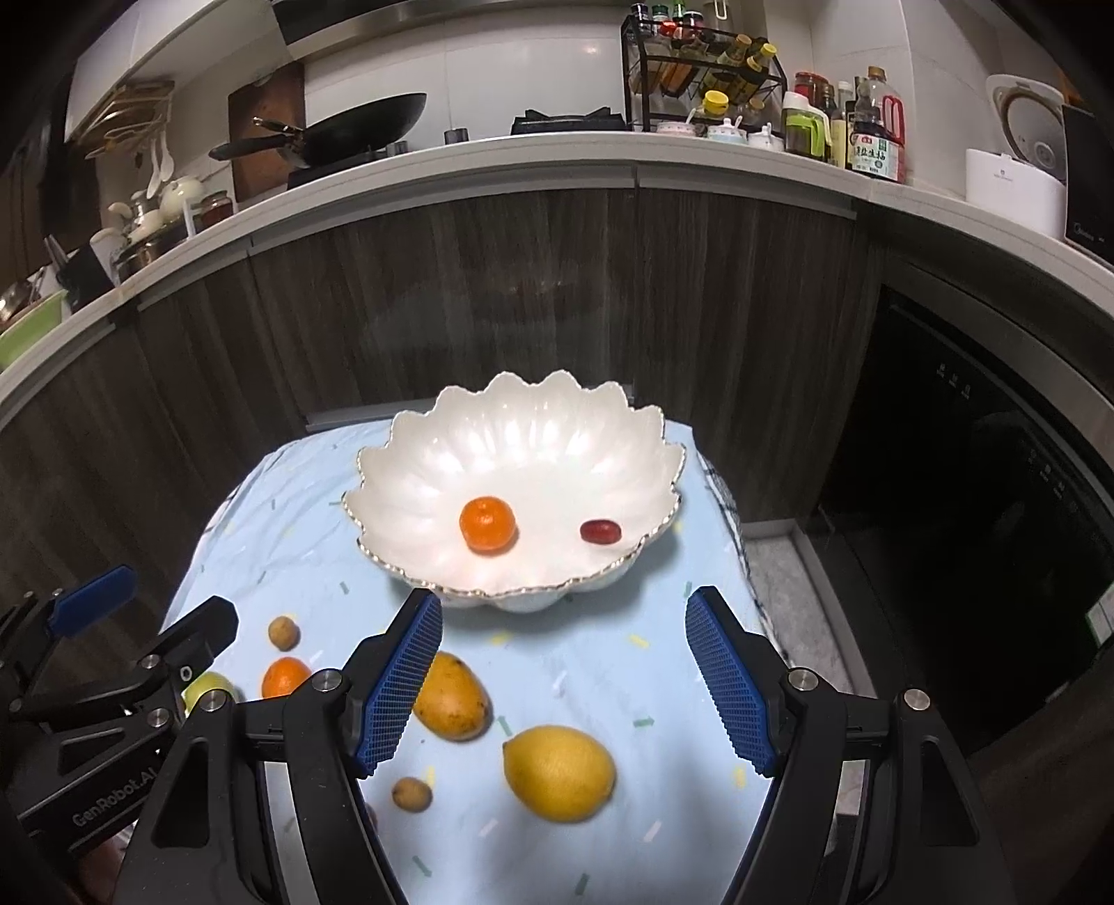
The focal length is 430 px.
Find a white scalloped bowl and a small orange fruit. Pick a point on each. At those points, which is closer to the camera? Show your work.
White scalloped bowl: pixel (562, 450), depth: about 44.2 cm
Small orange fruit: pixel (489, 526), depth: about 33.4 cm
Depths: 33.4 < 44.2
Answer: small orange fruit
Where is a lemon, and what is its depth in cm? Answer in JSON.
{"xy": [558, 771], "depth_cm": 17.8}
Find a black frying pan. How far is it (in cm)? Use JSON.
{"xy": [322, 145], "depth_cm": 52.6}
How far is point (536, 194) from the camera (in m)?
0.469
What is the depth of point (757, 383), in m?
0.654
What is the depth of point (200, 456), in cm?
70.9
